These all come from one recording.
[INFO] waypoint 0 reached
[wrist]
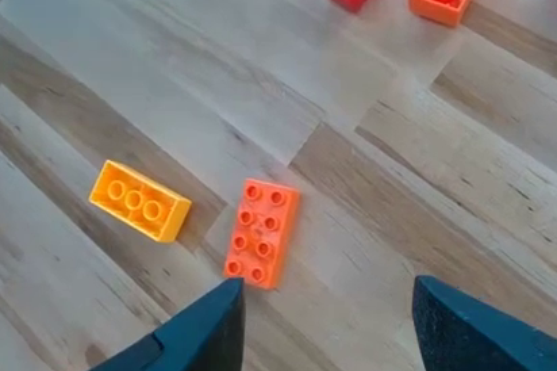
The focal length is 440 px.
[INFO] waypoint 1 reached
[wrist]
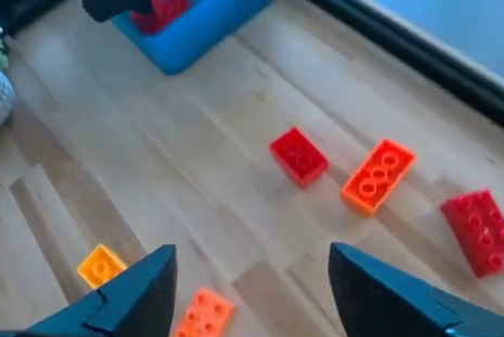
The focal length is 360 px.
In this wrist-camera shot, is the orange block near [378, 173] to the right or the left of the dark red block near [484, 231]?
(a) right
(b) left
b
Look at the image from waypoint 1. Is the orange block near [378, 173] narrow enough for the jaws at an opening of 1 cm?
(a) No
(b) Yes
a
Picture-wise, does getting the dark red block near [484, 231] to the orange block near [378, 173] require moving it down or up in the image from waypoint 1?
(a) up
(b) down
a
